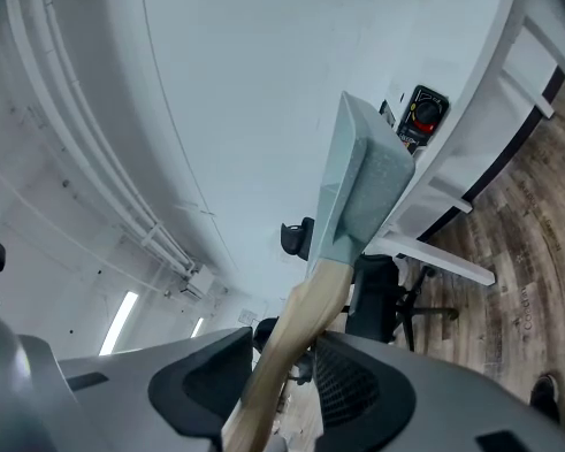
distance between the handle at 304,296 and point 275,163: 1239 mm
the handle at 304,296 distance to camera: 91 mm
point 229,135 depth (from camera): 1147 mm
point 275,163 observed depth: 1228 mm
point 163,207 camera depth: 2394 mm
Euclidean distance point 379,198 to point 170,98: 1552 mm
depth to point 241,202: 1719 mm
